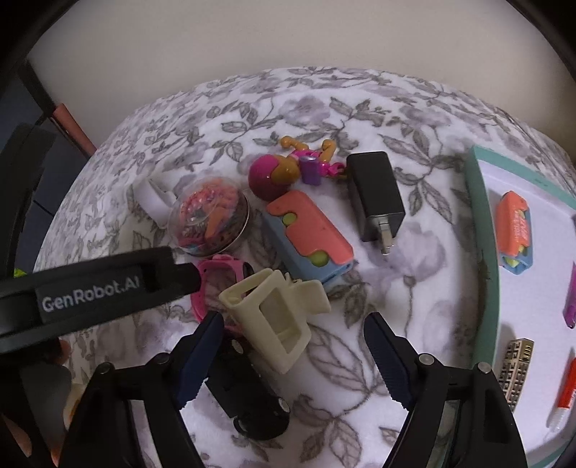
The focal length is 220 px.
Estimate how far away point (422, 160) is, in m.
0.170
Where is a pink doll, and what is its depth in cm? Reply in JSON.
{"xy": [284, 171], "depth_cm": 15.0}
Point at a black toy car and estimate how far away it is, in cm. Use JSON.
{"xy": [248, 396], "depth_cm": 10.3}
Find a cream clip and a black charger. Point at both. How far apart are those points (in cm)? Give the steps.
Cream clip: at (275, 311), depth ≈ 11.6 cm
Black charger: at (376, 196), depth ≈ 12.2 cm
Gap in the image plane ≈ 8.8 cm
Depth gap = 12.2 - 11.6 = 0.6 cm
Total distance = sqrt(gap in the image plane^2 + depth gap^2) = sqrt(8.8^2 + 0.6^2) = 8.8 cm
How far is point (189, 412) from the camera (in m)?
0.121
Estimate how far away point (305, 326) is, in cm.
12.4
